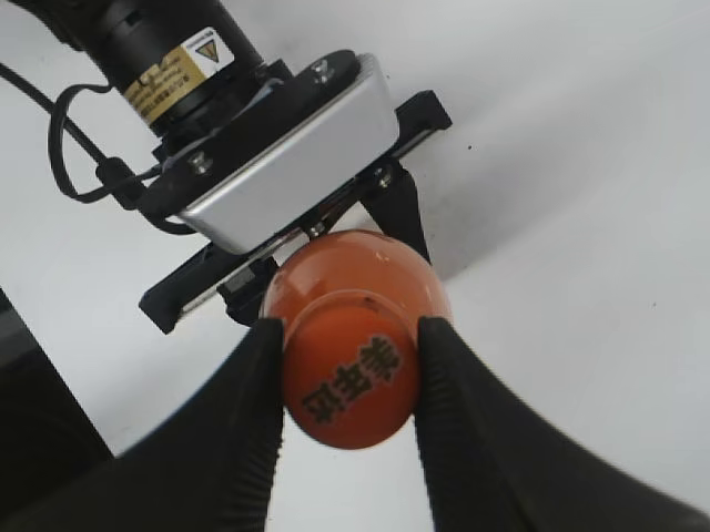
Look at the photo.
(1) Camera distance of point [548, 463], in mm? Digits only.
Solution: 68
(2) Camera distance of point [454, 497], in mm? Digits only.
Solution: 84
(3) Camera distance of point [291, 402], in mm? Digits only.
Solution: 109
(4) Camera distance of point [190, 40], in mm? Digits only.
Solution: 202
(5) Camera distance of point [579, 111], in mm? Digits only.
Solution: 339
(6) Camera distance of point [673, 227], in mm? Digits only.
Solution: 337
